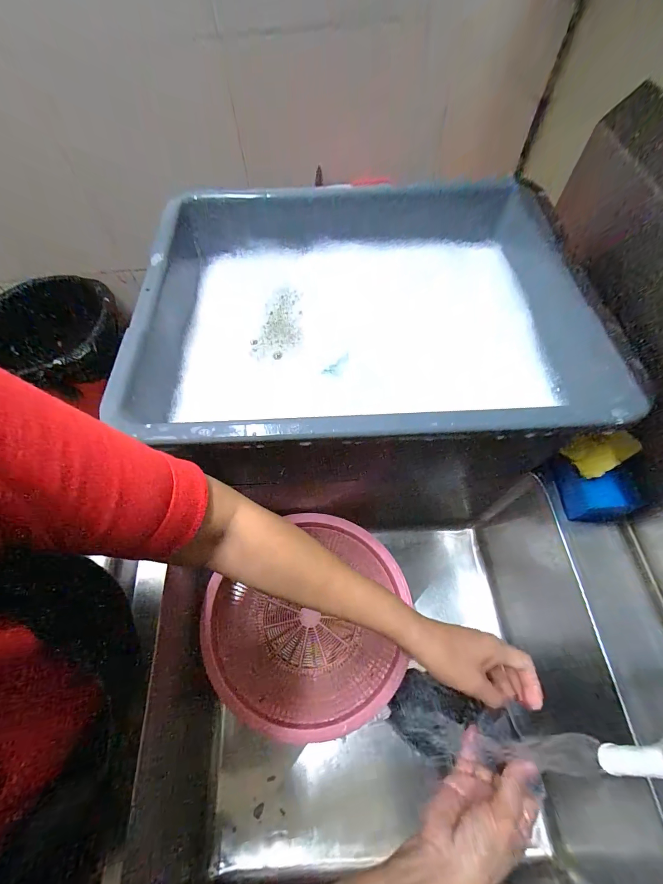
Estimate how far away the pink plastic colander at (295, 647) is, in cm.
56.9
